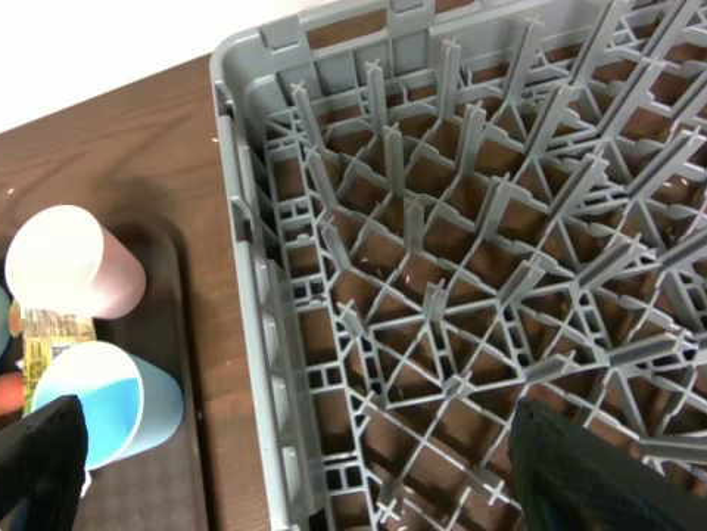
If the image were cropped to keep only x < width / 2, would the pink cup be cut out?
=> no
Which direction, right or left, would a camera pan that heads toward the grey rack near (501, 160)?
=> right
From the wrist camera's view, on which side of the gripper, right or left, could another object sit without sharing the pink cup's side?
=> right
